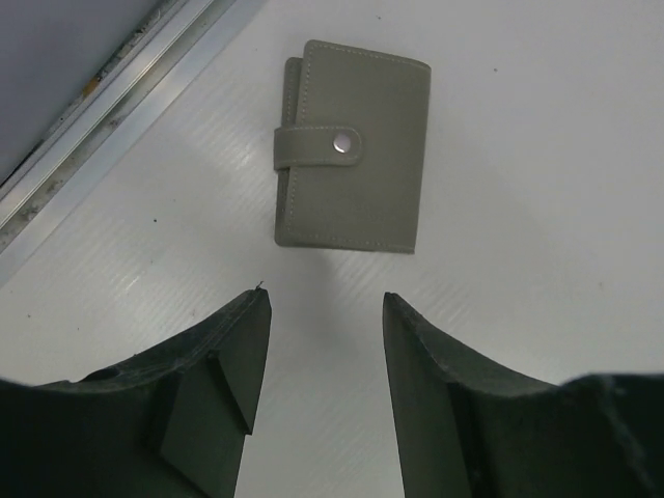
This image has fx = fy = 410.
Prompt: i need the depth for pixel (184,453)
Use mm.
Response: Its depth is about 71 millimetres.

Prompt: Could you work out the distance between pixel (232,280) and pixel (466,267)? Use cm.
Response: ~14.0 centimetres

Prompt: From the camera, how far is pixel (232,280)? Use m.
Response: Pixel (232,280) sits about 0.230 metres away.

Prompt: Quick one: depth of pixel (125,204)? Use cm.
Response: 22.3 centimetres or so.

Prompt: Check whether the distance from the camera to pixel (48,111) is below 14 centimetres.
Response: no

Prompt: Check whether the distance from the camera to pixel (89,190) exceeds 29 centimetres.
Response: no

